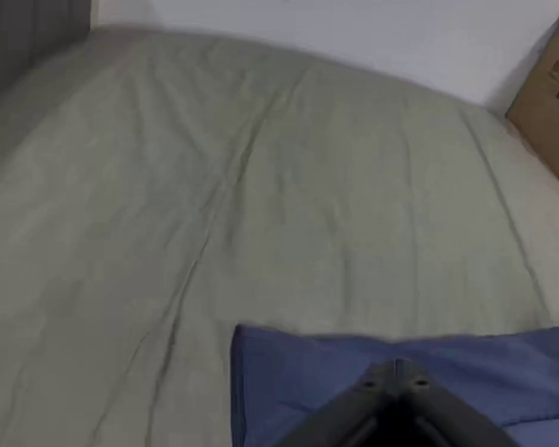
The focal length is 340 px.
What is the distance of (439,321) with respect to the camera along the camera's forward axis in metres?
0.346

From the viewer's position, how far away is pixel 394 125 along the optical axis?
2.300ft

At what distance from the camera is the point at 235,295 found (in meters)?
0.337

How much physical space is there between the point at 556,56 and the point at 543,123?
26.5 cm

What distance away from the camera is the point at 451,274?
15.87 inches

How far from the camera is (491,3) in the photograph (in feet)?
2.615

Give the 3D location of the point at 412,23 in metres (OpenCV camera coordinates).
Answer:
(0.373, -0.638, 0.890)

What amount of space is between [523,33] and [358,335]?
47.02 inches

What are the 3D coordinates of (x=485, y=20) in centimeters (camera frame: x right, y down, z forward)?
(62.2, -68.8, 84.0)

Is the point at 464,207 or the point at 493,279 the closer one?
the point at 493,279

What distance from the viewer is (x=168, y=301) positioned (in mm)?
319

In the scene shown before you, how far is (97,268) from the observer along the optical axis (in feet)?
1.078

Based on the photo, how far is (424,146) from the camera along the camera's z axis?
0.660 metres

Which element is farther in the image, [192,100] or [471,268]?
[192,100]

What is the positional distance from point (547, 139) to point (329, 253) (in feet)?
3.197

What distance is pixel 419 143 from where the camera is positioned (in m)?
0.666

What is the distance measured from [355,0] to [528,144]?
74.3cm

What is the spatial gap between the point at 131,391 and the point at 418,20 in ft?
3.709

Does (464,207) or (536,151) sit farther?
(536,151)

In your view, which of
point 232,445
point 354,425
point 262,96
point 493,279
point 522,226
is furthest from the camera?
point 262,96

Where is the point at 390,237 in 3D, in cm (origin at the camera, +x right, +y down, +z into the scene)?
(14.6, 1.9, 43.5)

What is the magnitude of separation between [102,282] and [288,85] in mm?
587

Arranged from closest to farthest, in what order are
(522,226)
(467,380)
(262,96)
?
1. (467,380)
2. (522,226)
3. (262,96)
